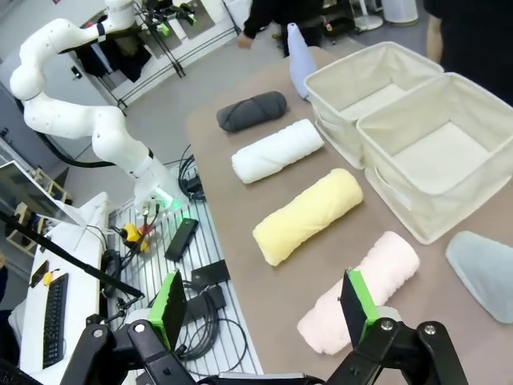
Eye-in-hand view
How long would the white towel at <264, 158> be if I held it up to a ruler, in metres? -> 0.211 m
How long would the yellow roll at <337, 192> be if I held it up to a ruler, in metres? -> 0.217 m
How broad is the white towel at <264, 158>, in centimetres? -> 8.0 cm
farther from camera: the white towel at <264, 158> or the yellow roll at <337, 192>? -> the white towel
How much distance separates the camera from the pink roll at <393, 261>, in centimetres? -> 40.1 cm
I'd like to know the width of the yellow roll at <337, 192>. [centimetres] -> 7.7 cm
